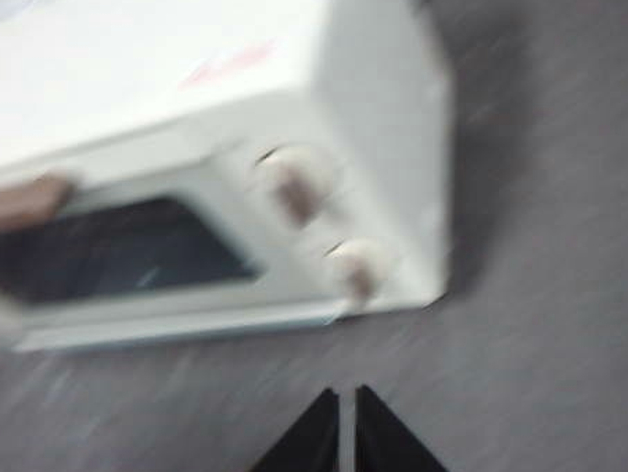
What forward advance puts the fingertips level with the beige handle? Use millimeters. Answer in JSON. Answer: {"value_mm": 191}
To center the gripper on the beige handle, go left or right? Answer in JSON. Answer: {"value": "left"}
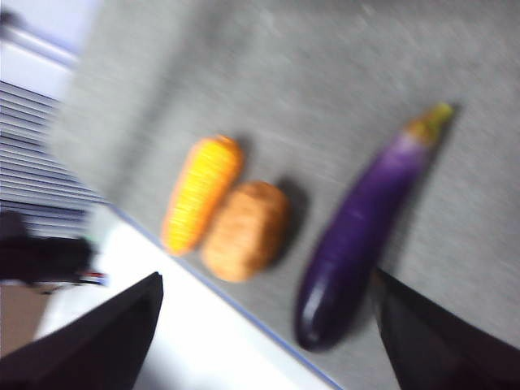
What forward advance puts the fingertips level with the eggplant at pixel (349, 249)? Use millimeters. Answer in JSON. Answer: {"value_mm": 116}
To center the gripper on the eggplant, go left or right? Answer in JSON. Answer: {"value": "right"}
